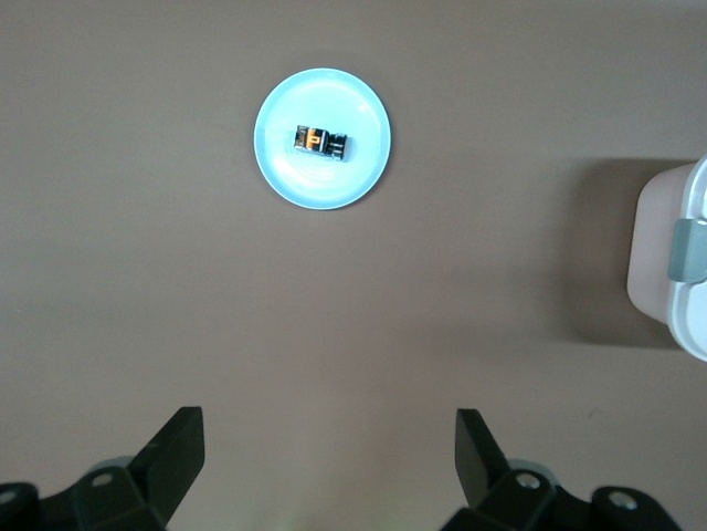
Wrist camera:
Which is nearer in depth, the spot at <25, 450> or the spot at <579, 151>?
the spot at <579, 151>
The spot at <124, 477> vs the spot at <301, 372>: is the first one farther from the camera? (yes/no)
no
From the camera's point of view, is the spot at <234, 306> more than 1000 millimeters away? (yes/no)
no
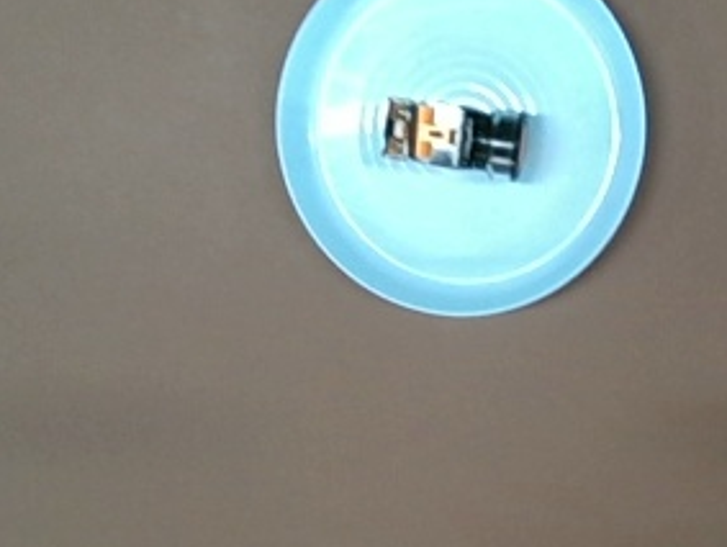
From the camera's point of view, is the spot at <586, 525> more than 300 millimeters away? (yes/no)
yes
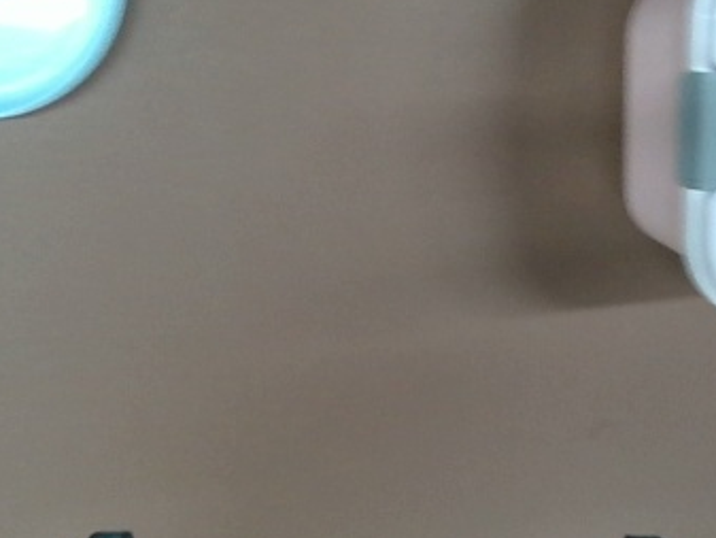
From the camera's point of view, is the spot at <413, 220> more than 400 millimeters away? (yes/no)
yes
